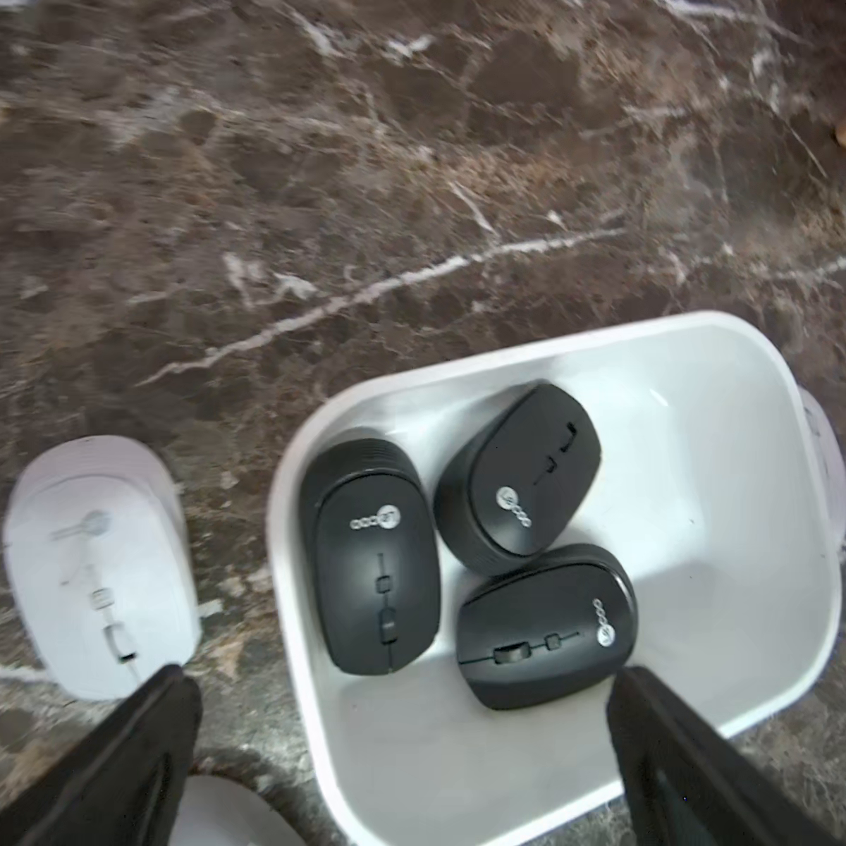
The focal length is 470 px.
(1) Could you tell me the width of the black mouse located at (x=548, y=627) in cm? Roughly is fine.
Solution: 6
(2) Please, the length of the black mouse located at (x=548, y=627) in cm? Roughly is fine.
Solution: 9
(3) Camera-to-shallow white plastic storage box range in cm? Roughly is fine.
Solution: 27
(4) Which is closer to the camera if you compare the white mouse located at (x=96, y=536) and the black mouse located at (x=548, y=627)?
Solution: white mouse
